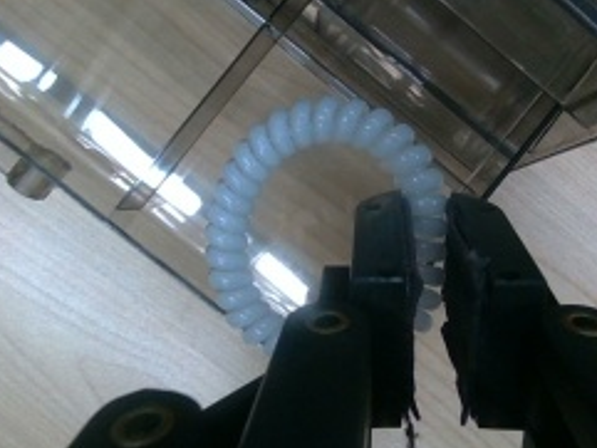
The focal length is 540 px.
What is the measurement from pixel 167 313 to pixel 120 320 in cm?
1.6

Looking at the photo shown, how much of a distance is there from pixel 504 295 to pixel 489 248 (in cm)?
1.1

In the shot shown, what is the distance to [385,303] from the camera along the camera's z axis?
0.08 m

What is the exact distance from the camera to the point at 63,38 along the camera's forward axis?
0.20m

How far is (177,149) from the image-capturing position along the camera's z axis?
0.631ft

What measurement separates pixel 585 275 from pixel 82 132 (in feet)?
0.62

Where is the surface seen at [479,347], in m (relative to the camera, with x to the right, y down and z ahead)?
(0.026, 0.018, 0.075)

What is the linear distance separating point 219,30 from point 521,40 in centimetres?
11.5

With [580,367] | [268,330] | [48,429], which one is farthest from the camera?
[48,429]

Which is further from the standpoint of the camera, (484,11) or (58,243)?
(58,243)

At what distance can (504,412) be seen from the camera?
0.251ft

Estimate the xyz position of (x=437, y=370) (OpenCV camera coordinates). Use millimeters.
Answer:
(51, 53, 192)

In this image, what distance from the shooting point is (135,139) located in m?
0.20

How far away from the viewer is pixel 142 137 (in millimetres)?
195

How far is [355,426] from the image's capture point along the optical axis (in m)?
0.06

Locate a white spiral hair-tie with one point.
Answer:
[253, 189]

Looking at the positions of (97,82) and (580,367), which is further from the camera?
(97,82)

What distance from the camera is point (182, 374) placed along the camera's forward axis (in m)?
0.19
